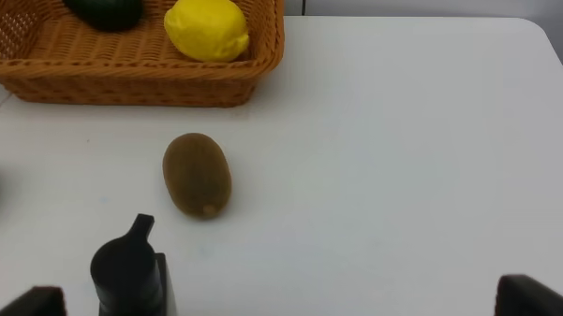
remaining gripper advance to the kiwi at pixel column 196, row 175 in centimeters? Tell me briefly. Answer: Something like 31.0 cm.
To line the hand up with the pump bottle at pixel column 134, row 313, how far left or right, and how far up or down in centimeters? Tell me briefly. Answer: The move is 6.5 cm left and 9.7 cm down.
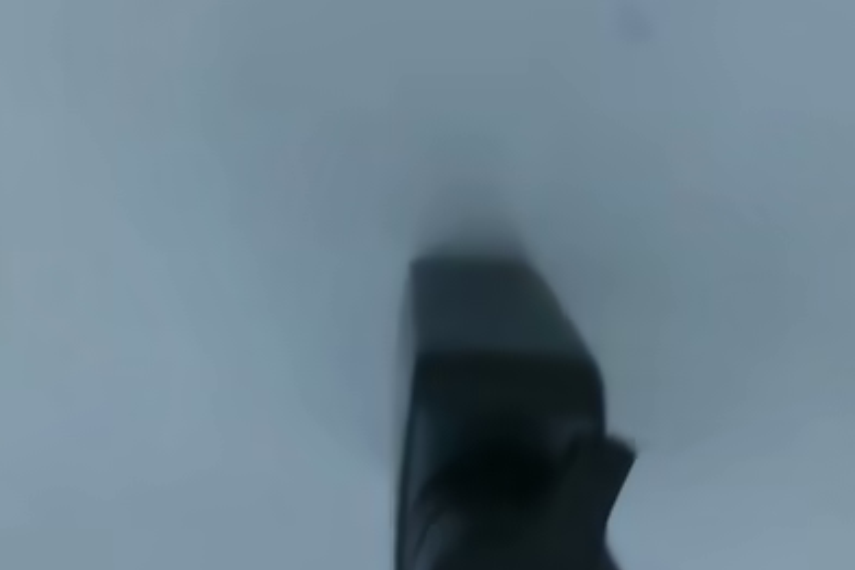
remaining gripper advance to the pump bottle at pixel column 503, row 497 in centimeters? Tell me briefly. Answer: Something like 7.0 cm.
